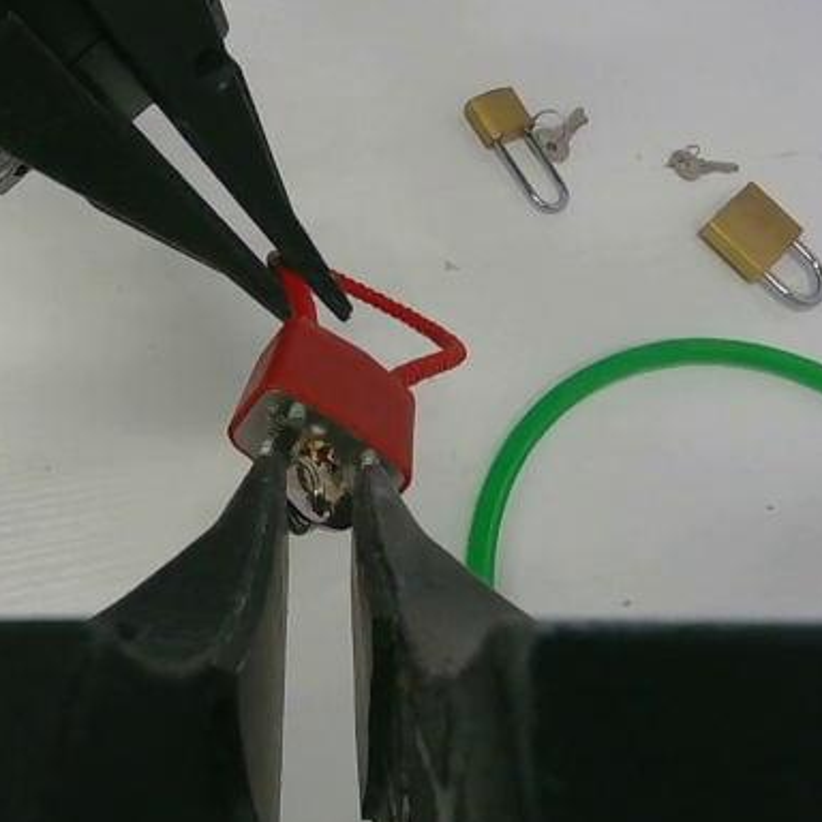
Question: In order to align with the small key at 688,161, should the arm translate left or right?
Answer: right

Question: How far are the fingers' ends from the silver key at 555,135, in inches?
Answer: 14.0 in

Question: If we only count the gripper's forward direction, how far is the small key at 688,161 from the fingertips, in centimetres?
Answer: 31.2 cm

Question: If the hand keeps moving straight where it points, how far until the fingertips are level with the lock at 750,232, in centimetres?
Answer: 26.2 cm

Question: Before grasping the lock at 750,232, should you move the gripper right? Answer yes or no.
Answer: yes

